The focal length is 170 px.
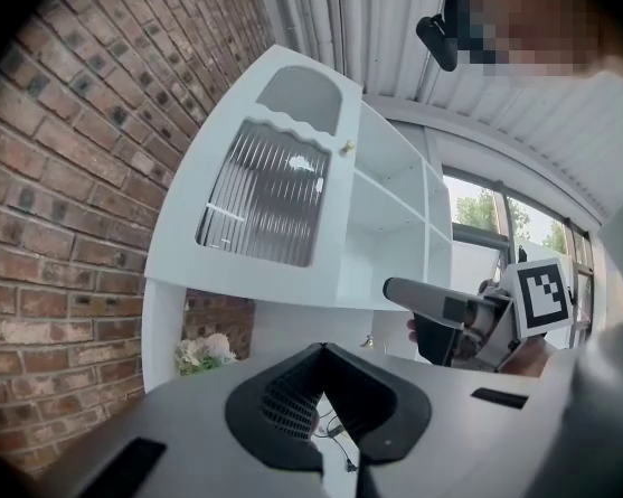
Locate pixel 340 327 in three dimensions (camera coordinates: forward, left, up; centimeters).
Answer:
(84.9, -15.3, -42.6)

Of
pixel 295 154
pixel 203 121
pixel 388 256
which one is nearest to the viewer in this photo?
pixel 295 154

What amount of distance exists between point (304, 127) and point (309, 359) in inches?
15.60

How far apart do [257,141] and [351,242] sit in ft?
1.671

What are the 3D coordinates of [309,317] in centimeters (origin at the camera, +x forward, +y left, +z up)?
(91.7, 1.7, -38.9)

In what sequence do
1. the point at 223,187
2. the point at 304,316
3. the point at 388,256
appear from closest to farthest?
the point at 223,187 < the point at 388,256 < the point at 304,316

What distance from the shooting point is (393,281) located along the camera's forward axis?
160mm

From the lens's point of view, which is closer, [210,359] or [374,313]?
[210,359]

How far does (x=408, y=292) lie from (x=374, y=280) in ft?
1.919

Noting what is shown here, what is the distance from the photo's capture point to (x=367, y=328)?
76.5cm

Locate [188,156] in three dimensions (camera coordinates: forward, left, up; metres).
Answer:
(0.220, 0.195, 0.146)

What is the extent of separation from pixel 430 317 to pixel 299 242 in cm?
22.3

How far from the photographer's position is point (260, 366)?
7.2 cm

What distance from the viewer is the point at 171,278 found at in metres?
0.200

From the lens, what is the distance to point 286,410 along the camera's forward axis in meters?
0.062

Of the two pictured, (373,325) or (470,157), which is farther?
(470,157)

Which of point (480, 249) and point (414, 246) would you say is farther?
point (480, 249)

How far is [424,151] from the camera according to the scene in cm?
107.5

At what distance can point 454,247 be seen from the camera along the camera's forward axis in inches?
47.03

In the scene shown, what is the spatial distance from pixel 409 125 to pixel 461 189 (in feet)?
2.702

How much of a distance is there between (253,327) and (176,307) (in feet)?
2.419

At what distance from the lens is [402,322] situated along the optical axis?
1.782ft

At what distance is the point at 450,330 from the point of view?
0.482 ft
